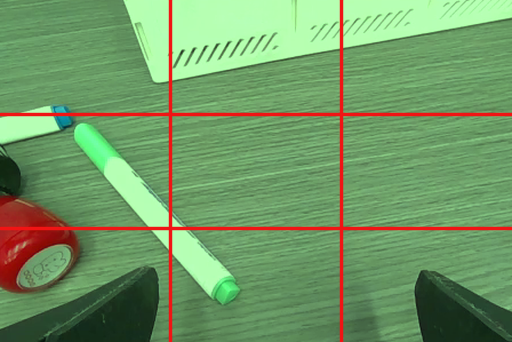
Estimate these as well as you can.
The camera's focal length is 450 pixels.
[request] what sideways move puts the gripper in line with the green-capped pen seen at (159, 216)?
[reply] Left: 0.058 m
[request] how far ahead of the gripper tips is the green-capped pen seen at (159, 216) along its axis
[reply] 0.054 m
